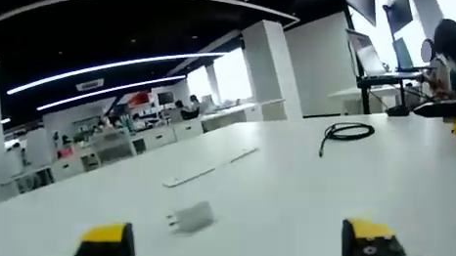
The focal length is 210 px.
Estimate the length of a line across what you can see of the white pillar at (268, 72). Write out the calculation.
Real size: about 105.2 cm
Edges: (250, 77), (292, 67)
Size in pixels = sqrt((292 - 250)^2 + (77 - 67)^2) = 43 px
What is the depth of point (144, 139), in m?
2.27
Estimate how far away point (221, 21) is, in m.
4.17
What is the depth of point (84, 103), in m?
5.03
